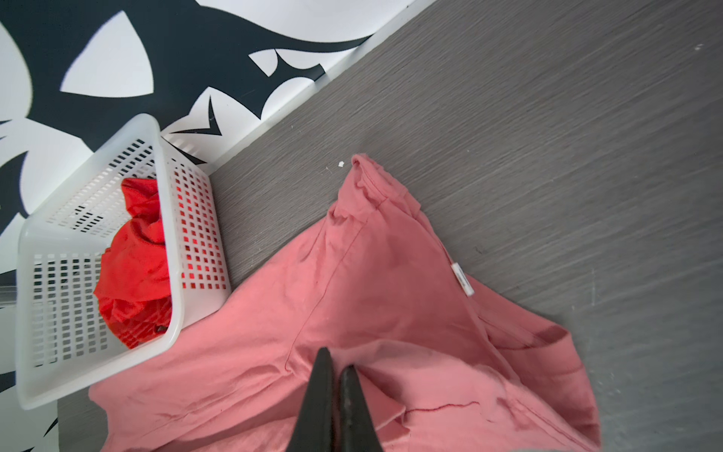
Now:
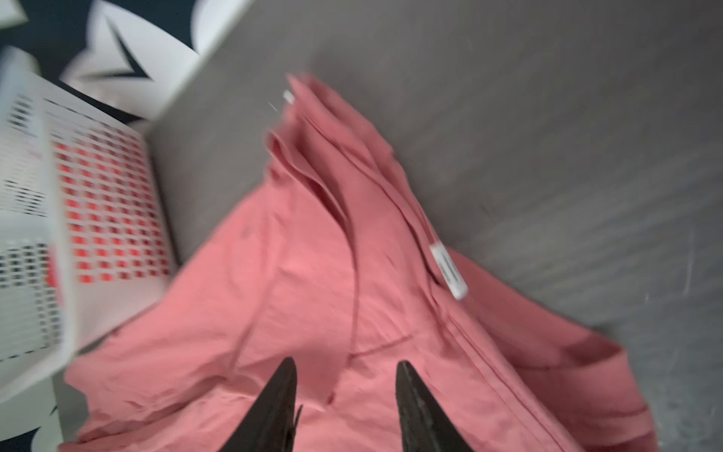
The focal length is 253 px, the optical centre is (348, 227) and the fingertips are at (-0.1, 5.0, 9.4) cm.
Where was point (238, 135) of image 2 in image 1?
[296, 185]
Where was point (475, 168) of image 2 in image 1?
[472, 223]
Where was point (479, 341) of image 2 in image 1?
[482, 332]
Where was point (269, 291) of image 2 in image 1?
[320, 303]
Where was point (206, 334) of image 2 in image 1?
[257, 340]
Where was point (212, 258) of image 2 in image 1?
[270, 276]
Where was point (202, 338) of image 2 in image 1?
[253, 343]
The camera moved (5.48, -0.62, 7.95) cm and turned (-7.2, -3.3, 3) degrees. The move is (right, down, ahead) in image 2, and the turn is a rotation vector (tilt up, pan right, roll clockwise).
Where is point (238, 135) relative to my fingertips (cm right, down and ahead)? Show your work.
Match in image 1: (296, 185)
Lens distortion: small
Corrected for the turn = (296, 185) rotated by (7.2, 3.3, -3) degrees = (307, 155)
Disparity in x = 307 - 238 = 69 px
Pixels from centre = 307 - 348 = -41 px
Depth = (focal length * move right - pixels from centre * move ahead) / disparity = (253 * 5.48 - (-41) * 7.95) / 69 = (1386.44 - (-325.95)) / 69 = 1712.39 / 69 = 24.8 cm
Right of the camera: about -10.8 cm
Down from the camera: about -8.5 cm
Offset = (right, down, depth) - fingertips = (-10.8, -8.5, 24.8) - (-0.1, 5.0, 9.4) = (-10.7, -13.5, 15.4) cm
Between the fingers? no
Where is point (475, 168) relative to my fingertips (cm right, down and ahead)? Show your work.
Match in image 1: (472, 223)
Lens distortion: small
Corrected for the turn = (472, 223) rotated by (7.2, 3.3, -3) degrees = (491, 183)
Disparity in x = 491 - 475 = 16 px
Pixels from centre = 491 - 348 = 143 px
Depth = (focal length * move right - pixels from centre * move ahead) / disparity = (253 * 5.48 - 143 * 7.95) / 16 = (1386.44 - 1136.85) / 16 = 249.59 / 16 = 15.6 cm
Right of the camera: about 7.9 cm
Down from the camera: about -3.4 cm
Offset = (right, down, depth) - fingertips = (7.9, -3.4, 15.6) - (-0.1, 5.0, 9.4) = (8.0, -8.4, 6.2) cm
Between the fingers? no
